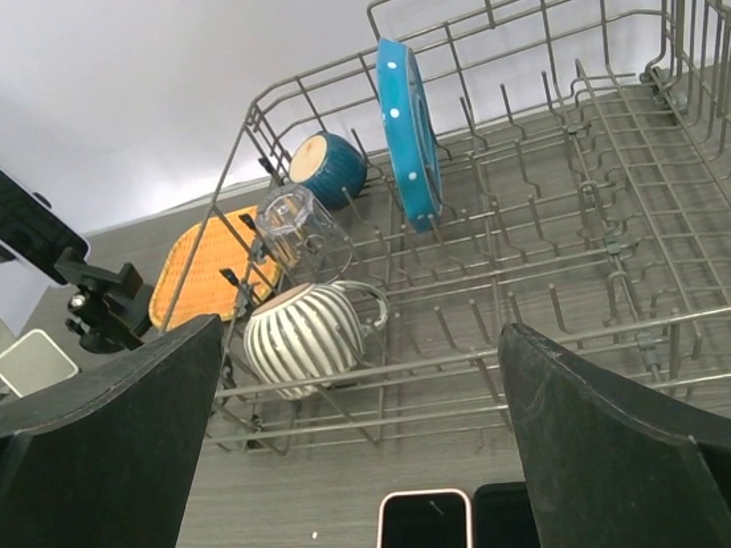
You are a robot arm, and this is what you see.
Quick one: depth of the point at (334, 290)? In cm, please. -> 44.3cm.
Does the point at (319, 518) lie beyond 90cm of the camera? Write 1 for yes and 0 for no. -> 0
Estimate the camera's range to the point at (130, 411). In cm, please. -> 9.5cm.
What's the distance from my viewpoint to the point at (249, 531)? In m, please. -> 0.461m.
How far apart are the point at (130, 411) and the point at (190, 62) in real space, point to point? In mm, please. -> 719mm.
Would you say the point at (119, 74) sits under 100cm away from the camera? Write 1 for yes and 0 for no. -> 1
